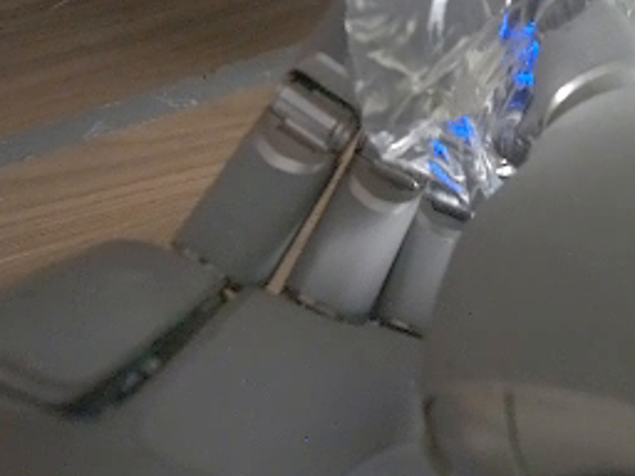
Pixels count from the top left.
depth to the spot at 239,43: 30 centimetres
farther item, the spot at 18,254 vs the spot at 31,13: the spot at 18,254
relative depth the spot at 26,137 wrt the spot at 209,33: 5 centimetres
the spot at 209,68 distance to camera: 31 centimetres
